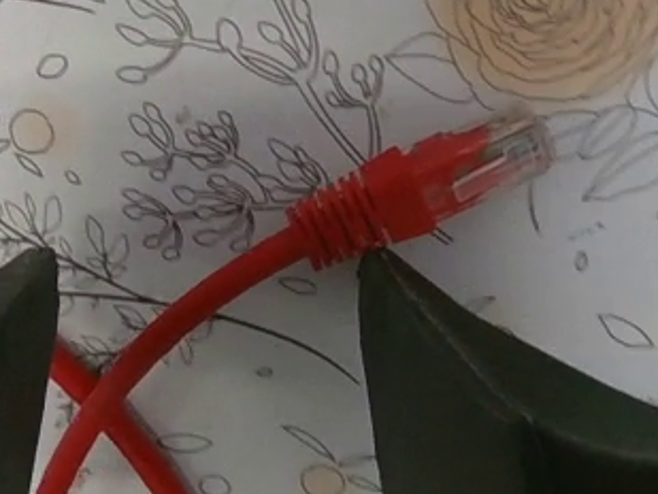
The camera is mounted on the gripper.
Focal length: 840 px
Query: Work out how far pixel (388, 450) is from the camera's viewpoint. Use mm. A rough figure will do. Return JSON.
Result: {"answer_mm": 129}
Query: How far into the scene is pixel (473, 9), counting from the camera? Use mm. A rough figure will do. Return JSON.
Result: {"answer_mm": 140}
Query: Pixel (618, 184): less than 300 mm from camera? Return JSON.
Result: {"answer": true}
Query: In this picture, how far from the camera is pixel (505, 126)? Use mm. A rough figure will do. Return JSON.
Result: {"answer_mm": 145}
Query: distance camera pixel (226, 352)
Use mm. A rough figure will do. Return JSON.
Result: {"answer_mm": 165}
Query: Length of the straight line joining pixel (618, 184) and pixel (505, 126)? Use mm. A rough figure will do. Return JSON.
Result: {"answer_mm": 21}
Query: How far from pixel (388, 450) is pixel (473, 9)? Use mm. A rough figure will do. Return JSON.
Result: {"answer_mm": 72}
